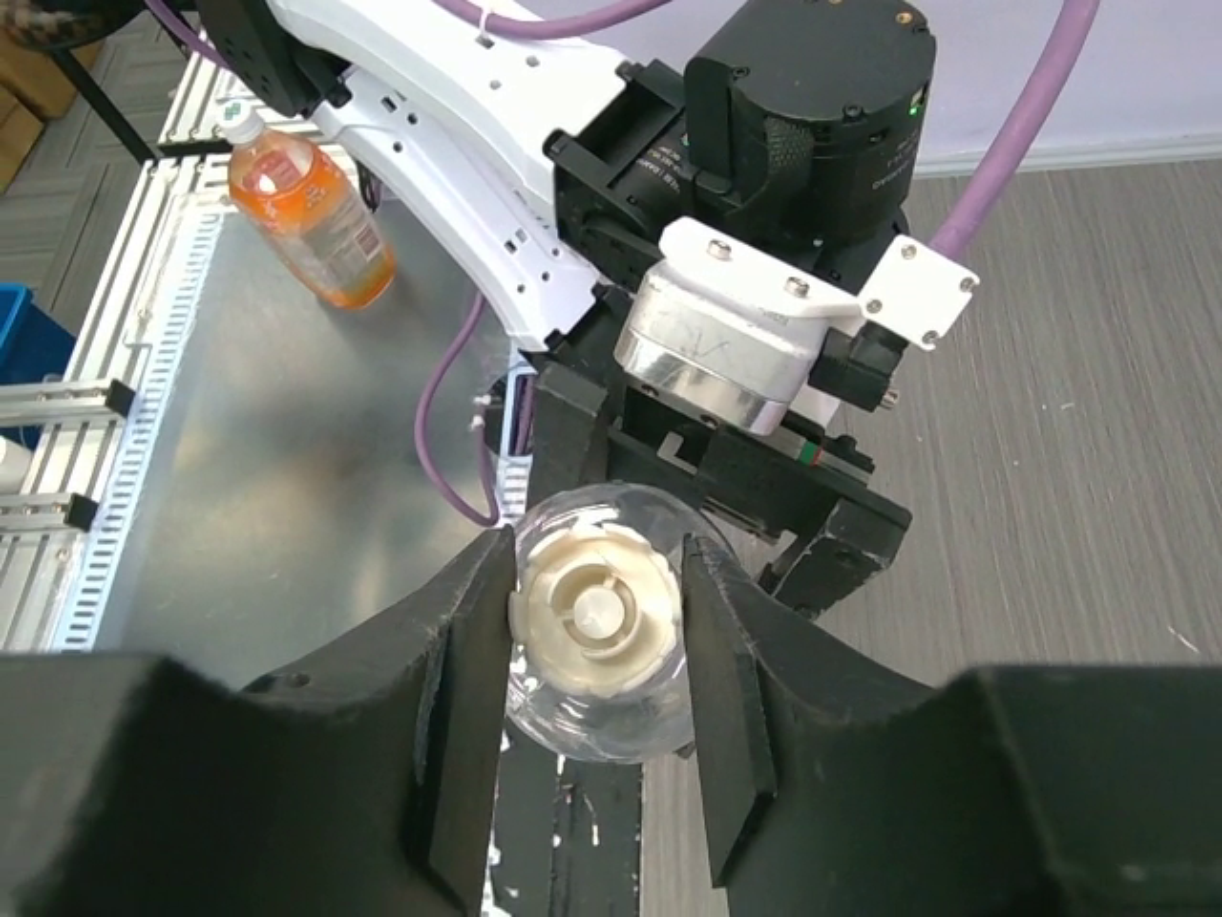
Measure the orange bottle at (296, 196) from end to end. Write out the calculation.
Physical span: about 19.6 cm
Edge pixels: (223, 108), (378, 295)
Span in the image = sqrt((378 - 223)^2 + (295 - 108)^2) = 243 px
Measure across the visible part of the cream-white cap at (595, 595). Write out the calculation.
Physical span: about 3.1 cm
Edge pixels: (595, 524), (595, 696)
Span in the image = 696 - 524 = 172 px
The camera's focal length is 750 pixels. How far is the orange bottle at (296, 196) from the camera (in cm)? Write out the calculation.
Depth = focal length * physical span / span in the image = 750 * 19.6 / 243 = 60.5 cm
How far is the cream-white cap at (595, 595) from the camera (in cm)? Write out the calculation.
Depth = focal length * physical span / span in the image = 750 * 3.1 / 172 = 13.5 cm
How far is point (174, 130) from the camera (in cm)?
88.4
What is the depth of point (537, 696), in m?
0.148
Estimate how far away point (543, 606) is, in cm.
13.6
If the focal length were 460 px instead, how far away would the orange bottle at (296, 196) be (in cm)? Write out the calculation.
Depth = focal length * physical span / span in the image = 460 * 19.6 / 243 = 37.1 cm
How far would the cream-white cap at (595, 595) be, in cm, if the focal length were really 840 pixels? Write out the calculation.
Depth = focal length * physical span / span in the image = 840 * 3.1 / 172 = 15.1 cm
